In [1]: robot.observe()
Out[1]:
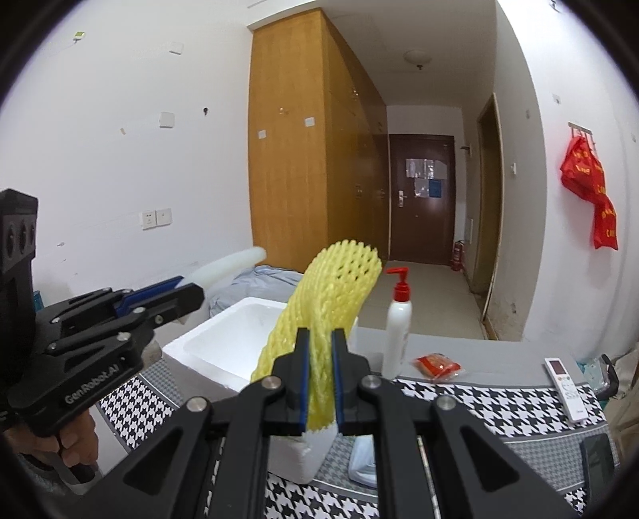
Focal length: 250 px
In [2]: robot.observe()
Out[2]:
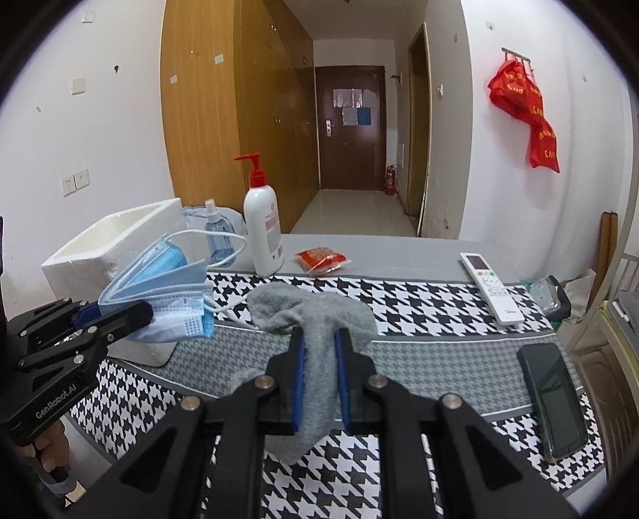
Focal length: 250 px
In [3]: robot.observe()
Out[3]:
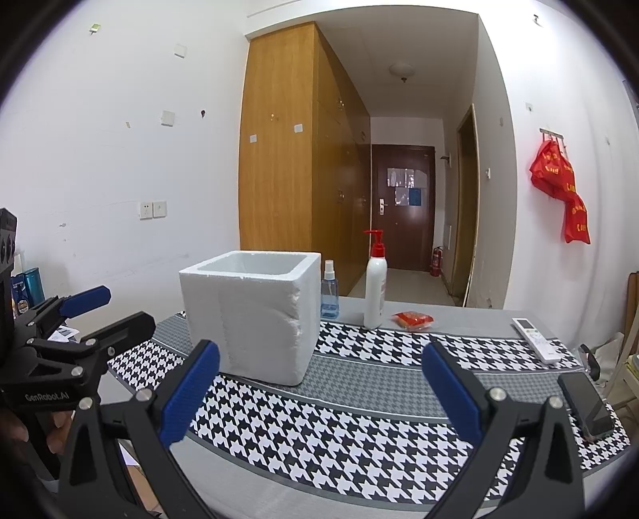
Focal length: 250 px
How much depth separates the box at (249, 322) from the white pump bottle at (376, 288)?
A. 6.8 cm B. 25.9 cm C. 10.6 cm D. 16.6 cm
D
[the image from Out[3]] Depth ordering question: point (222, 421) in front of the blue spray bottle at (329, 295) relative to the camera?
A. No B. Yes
B
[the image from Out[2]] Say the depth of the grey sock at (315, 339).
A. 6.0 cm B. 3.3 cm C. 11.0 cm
C
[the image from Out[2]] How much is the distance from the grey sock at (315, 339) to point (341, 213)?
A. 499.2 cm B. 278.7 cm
B
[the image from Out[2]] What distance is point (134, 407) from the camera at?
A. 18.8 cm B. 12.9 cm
A
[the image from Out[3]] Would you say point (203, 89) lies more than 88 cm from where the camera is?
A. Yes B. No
A
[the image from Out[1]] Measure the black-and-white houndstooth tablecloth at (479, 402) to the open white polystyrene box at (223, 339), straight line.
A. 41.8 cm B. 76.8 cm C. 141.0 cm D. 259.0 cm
A
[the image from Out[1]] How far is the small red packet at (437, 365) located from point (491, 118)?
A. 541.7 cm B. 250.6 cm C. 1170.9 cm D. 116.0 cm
B
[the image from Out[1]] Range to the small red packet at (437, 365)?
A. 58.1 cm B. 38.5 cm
B
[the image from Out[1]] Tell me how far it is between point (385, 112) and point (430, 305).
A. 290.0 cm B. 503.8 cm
A
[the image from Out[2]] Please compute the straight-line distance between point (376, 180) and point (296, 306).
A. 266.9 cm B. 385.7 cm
B
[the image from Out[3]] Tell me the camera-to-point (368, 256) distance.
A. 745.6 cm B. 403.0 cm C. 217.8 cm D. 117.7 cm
B
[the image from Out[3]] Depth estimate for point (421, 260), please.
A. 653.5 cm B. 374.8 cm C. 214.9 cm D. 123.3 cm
B
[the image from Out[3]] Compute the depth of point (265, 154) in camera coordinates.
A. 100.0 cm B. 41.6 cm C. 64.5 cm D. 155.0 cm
D
